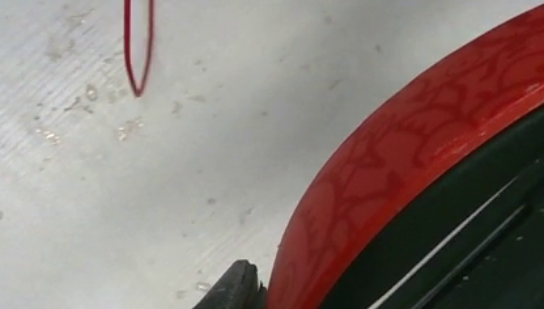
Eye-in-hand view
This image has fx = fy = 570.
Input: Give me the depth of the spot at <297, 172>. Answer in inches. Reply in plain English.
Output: The camera sees the spot at <297, 172> at a depth of 16.3 in.
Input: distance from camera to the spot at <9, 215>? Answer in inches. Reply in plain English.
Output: In this image, the depth of the spot at <9, 215> is roughly 14.8 in.
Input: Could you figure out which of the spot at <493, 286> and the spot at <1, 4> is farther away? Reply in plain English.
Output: Comparing the spot at <493, 286> with the spot at <1, 4>, the object at greater depth is the spot at <493, 286>.
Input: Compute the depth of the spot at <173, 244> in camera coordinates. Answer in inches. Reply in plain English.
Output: The spot at <173, 244> has a depth from the camera of 15.7 in.
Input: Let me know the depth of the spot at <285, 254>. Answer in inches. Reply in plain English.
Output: The z-distance from the camera to the spot at <285, 254> is 3.9 in.
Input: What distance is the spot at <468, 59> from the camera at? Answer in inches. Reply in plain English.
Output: The depth of the spot at <468, 59> is 3.6 in.
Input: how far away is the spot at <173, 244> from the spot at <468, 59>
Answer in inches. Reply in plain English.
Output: The spot at <468, 59> and the spot at <173, 244> sit about 13.2 in from each other.
